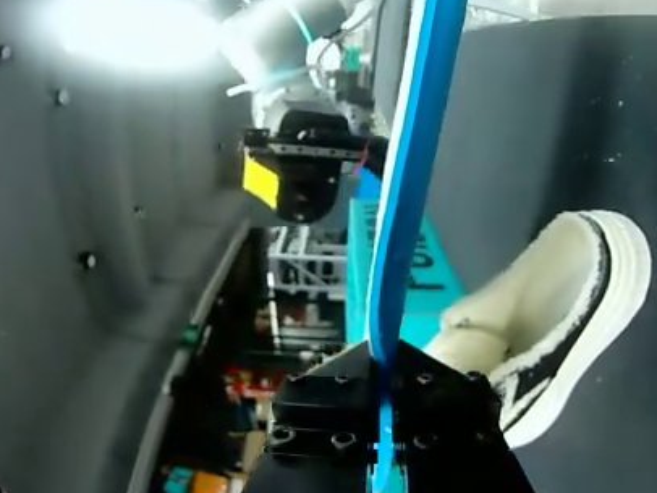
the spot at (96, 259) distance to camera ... 2721 mm
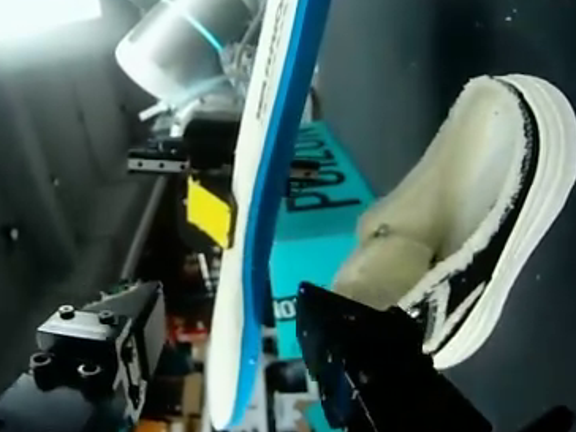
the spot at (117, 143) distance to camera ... 4524 mm
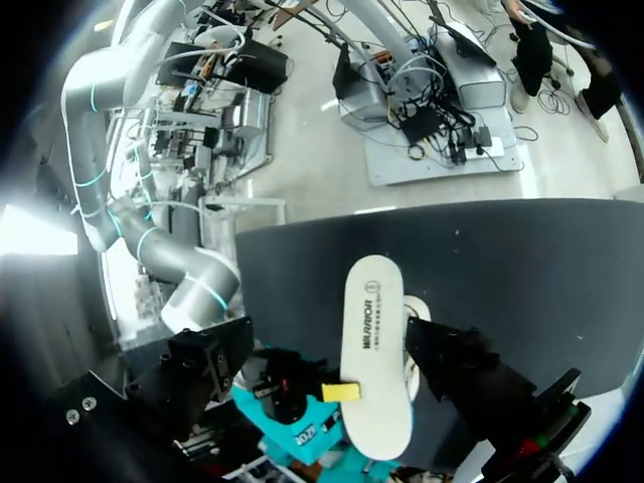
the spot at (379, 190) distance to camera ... 1123 mm
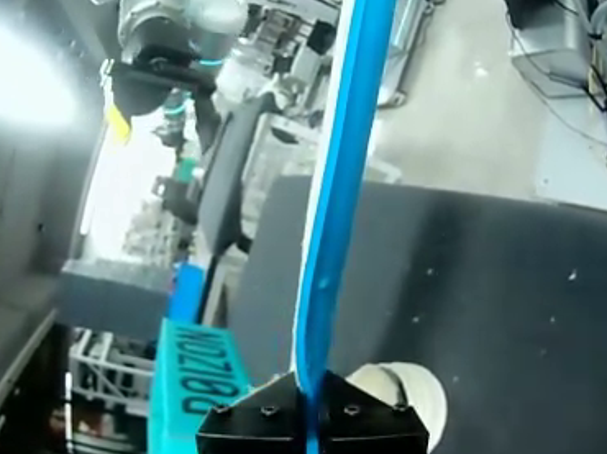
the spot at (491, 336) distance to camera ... 198 mm
